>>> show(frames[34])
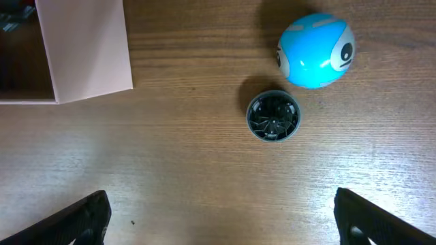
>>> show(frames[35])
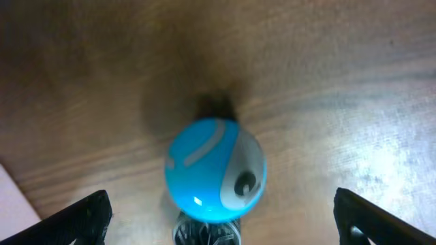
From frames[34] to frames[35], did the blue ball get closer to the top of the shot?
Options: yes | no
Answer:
no
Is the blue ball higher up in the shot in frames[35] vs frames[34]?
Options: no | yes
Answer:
no
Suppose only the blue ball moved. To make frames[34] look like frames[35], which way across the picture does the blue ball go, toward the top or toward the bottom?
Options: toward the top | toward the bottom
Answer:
toward the bottom
